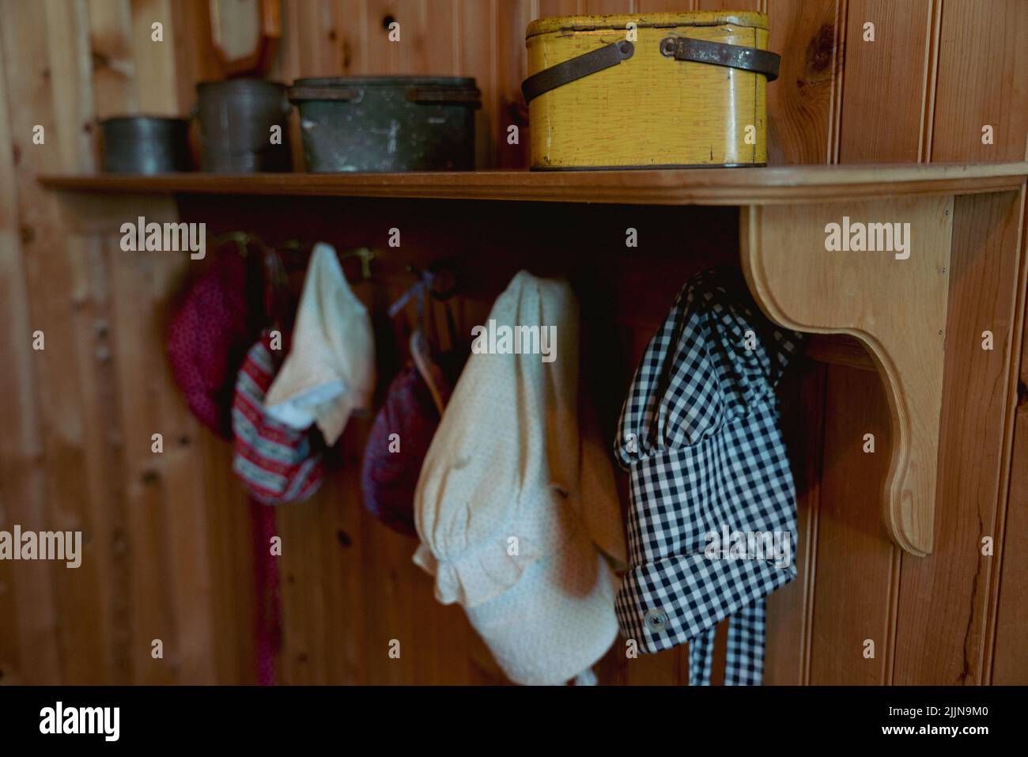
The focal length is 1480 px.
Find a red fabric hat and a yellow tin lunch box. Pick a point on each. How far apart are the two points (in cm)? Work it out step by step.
Red fabric hat: at (215, 338), depth ~ 184.4 cm
Yellow tin lunch box: at (648, 89), depth ~ 110.9 cm
Offset in the image plane ~ 50.2 cm
Depth offset = 184.4 - 110.9 = 73.5 cm
Total distance = sqrt(offset in the image plane**2 + depth offset**2) = sqrt(50.2**2 + 73.5**2) = 89.0 cm
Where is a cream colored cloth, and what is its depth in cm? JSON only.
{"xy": [525, 500], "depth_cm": 137.2}
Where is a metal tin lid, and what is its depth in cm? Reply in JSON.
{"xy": [647, 20], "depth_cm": 110.4}
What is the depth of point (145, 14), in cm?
199.0
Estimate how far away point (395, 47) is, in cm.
162.7
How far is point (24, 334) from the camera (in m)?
1.99
